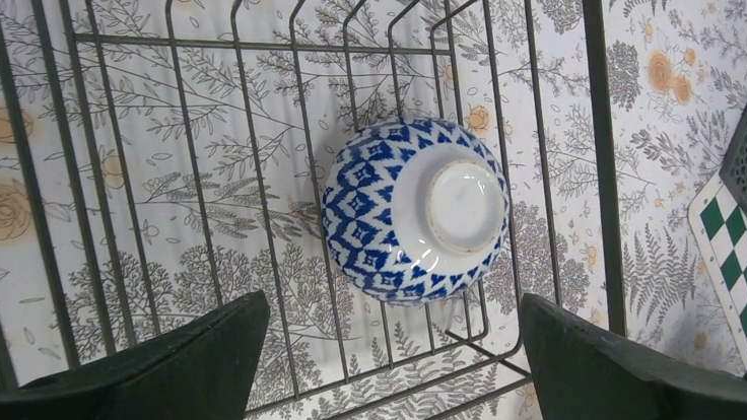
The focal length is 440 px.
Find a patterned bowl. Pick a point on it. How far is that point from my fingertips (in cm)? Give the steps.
Where the fingertips would meet: at (389, 303), depth ≈ 14.9 cm
Patterned bowl: at (416, 203), depth ≈ 21.6 cm
Ahead = object depth - fingertip depth = 21.6 - 14.9 = 6.7 cm
Right of the fingertips ≈ 1.2 cm
Down from the fingertips ≈ -4.1 cm
Straight-line distance = √(ahead² + right² + down²) = √(6.7² + 1.2² + (-4.1)²) = 7.9 cm
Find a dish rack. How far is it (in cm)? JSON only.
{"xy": [69, 24], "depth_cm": 20.6}
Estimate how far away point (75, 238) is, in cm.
21.2
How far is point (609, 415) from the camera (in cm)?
8.6
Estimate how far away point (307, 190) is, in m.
0.27
